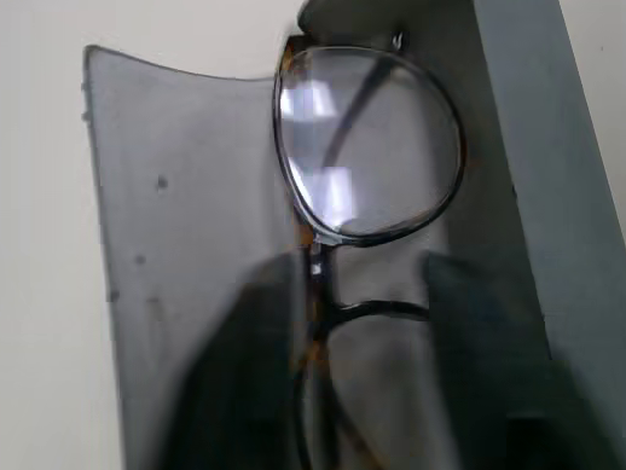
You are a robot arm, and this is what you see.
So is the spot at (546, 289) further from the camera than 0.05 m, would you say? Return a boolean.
True

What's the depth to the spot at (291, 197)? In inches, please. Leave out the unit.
5

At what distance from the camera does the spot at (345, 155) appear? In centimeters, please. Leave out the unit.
13

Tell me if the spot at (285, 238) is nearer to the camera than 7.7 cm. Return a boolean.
False

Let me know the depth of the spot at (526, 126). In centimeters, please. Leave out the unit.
8

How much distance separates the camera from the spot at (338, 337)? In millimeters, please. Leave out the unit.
118

